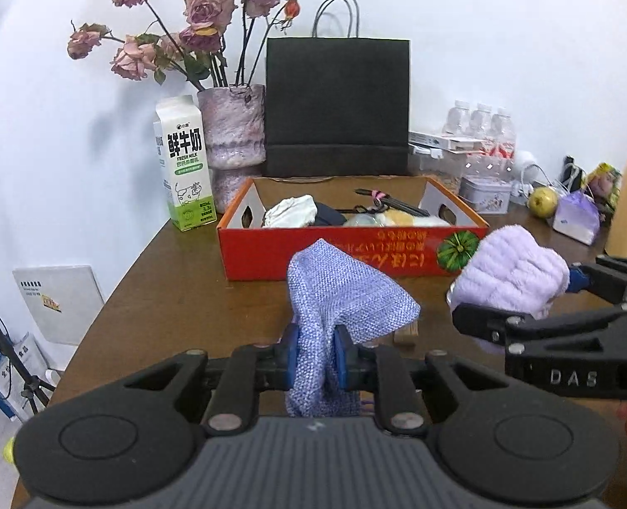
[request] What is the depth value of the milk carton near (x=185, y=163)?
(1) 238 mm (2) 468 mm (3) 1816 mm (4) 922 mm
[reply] 2
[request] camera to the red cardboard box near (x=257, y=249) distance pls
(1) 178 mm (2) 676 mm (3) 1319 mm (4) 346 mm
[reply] 4
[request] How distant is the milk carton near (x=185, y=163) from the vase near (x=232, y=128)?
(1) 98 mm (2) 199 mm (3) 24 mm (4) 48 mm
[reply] 1
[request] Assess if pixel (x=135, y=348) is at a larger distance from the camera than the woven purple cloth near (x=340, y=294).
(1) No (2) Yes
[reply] 2
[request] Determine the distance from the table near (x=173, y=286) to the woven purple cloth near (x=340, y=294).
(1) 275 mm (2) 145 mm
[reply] 1
